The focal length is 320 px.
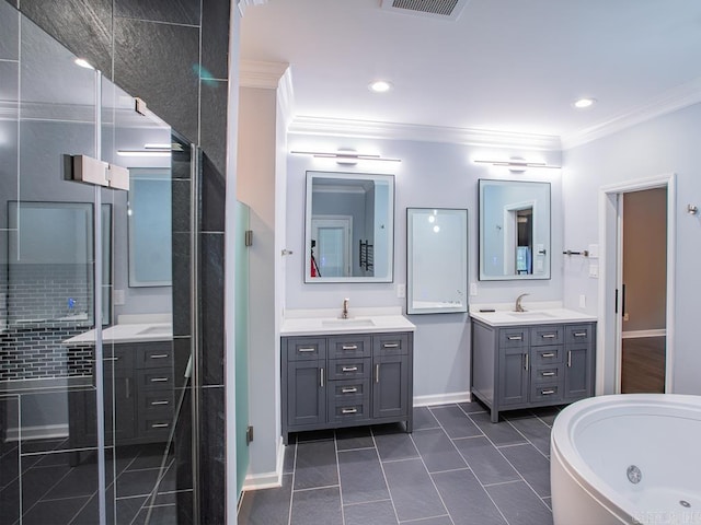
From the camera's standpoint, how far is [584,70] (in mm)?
2088

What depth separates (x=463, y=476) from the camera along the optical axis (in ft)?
7.00

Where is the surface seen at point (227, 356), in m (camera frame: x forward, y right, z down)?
(1.27, -0.49, 0.37)

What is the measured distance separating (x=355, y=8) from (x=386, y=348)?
2206mm

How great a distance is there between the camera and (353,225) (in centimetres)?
299

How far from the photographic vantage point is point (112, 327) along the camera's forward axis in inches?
32.8

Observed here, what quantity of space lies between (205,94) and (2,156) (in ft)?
2.59

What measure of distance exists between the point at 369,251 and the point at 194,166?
2.01 metres

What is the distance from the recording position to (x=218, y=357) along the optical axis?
1249 millimetres

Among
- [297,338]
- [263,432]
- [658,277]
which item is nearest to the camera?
[263,432]

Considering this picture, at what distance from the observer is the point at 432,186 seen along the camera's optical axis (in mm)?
3152

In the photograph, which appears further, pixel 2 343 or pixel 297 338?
pixel 297 338

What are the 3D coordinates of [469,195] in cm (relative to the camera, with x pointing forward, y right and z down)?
(322, 120, -68)

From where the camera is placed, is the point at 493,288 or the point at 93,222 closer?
the point at 93,222

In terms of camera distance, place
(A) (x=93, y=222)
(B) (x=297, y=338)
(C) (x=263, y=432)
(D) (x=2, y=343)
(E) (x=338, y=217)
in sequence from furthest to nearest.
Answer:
(E) (x=338, y=217) → (B) (x=297, y=338) → (C) (x=263, y=432) → (A) (x=93, y=222) → (D) (x=2, y=343)

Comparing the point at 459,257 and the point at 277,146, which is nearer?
the point at 277,146

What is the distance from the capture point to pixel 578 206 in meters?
3.22

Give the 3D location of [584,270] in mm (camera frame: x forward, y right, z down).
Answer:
(3160, 2315, 81)

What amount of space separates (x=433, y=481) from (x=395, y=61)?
2.69m

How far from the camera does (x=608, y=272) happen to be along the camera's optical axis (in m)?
2.95

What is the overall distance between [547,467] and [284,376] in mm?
1963

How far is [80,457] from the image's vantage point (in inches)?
29.3

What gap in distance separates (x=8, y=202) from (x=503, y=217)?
3.49 meters
